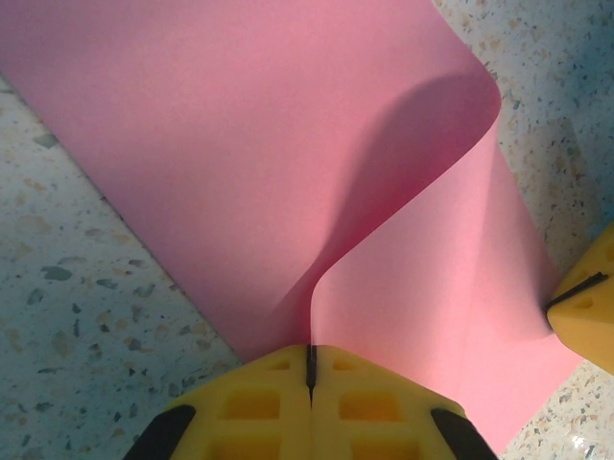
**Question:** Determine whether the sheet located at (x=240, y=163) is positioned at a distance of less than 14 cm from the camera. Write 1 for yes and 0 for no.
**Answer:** 1

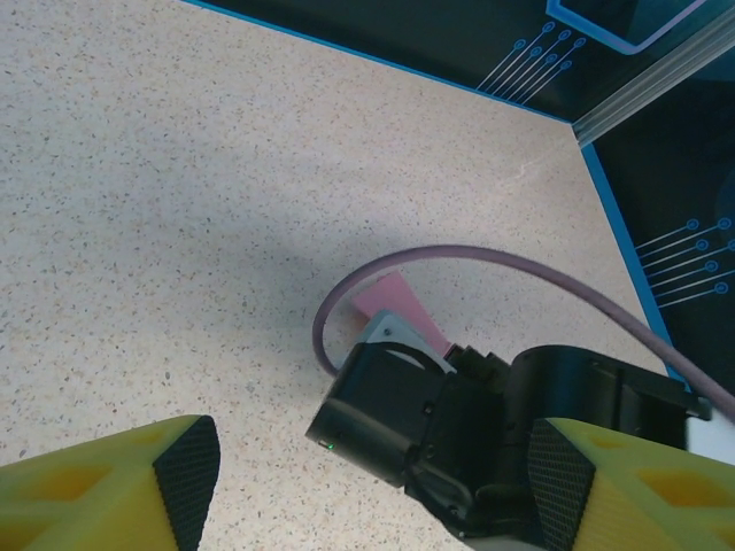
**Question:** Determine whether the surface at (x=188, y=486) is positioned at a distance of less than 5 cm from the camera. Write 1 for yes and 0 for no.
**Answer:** 0

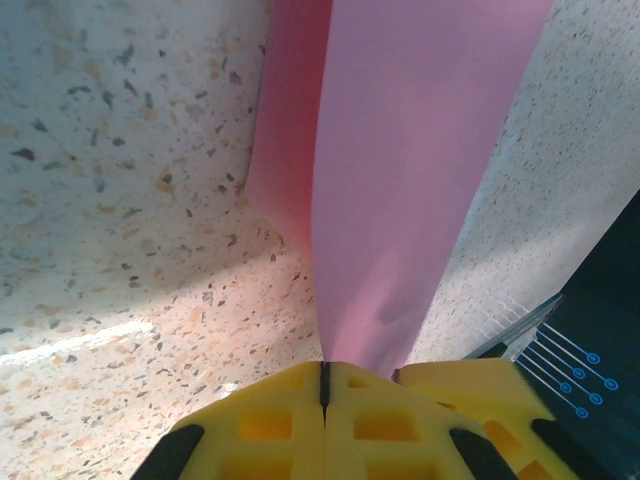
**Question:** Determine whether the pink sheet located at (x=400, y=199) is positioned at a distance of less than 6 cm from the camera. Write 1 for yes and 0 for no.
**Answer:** 0

